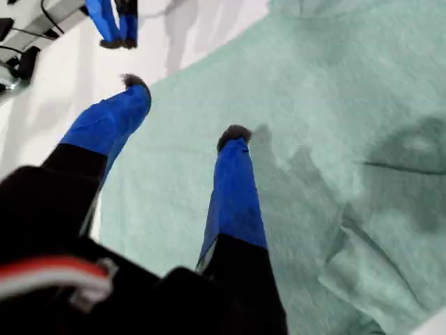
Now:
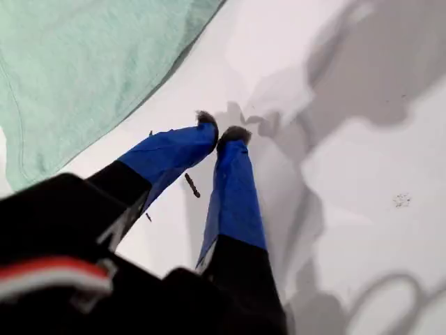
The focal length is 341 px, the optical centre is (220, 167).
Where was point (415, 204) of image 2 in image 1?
out of view
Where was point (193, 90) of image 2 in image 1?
out of view
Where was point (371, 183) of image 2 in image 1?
out of view
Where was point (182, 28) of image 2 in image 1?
out of view
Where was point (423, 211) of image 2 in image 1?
out of view
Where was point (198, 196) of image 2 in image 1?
out of view
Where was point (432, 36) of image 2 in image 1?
out of view
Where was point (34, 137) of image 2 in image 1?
out of view
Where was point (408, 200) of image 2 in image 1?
out of view
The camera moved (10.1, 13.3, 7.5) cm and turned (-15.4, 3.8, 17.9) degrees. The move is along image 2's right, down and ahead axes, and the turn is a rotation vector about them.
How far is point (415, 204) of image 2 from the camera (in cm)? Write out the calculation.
In image 1: out of view, so can't triangulate
Depth by eye ≈ 16.8 cm
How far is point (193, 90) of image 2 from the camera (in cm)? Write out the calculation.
In image 1: out of view, so can't triangulate
Depth by eye ≈ 21.2 cm
